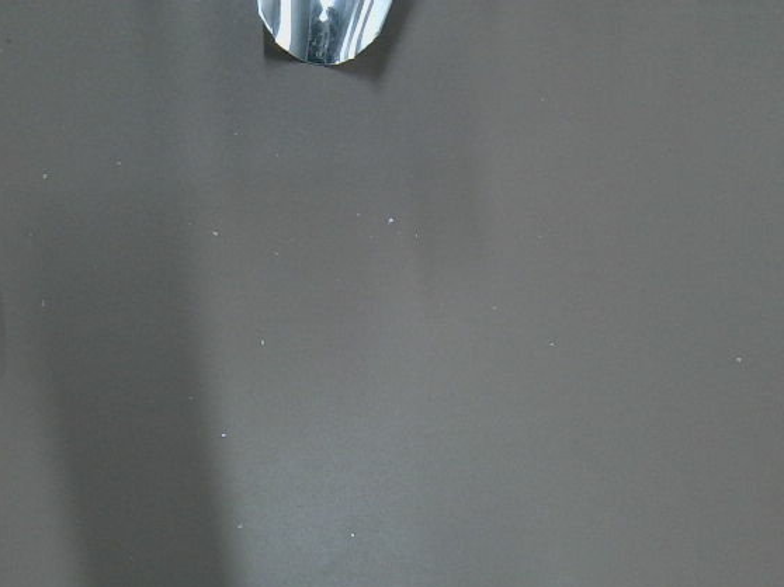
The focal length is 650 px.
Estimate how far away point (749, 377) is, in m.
0.392
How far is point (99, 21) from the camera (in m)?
0.372
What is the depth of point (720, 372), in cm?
39.1
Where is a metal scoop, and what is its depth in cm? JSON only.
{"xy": [321, 31], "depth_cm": 35.9}
